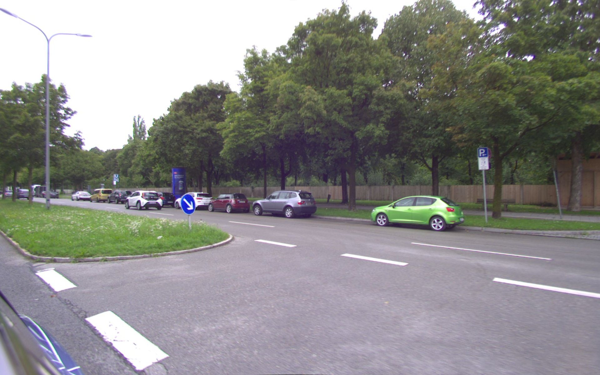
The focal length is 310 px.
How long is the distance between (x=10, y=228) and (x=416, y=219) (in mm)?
14545

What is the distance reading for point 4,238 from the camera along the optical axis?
30.1 ft

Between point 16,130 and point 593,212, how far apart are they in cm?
3505

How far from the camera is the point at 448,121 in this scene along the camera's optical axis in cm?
1875

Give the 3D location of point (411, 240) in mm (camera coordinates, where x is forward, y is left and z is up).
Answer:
(9612, -3579, -1625)

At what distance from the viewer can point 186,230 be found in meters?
8.67

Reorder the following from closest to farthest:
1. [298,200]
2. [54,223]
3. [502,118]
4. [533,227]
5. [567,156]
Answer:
[54,223], [533,227], [502,118], [298,200], [567,156]

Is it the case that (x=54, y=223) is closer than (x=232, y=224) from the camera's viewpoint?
Yes

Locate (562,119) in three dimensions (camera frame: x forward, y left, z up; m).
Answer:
(13.05, -11.20, 2.71)

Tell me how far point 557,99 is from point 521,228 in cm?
518

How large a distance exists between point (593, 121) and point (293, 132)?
17.0m

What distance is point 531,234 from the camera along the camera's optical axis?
39.3 ft

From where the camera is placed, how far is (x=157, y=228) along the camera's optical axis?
29.8 ft

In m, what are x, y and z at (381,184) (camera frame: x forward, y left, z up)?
(38.42, -10.60, 0.27)

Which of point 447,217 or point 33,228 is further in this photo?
point 447,217

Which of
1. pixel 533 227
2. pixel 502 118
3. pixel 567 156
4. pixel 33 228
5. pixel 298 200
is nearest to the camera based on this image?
pixel 33 228

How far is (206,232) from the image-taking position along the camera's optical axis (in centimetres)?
878

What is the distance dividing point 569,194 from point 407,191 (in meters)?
15.1

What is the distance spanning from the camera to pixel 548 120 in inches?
519

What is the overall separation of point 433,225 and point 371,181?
2705 cm

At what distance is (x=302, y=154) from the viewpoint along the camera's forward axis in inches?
1287

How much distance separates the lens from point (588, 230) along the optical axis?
1178cm
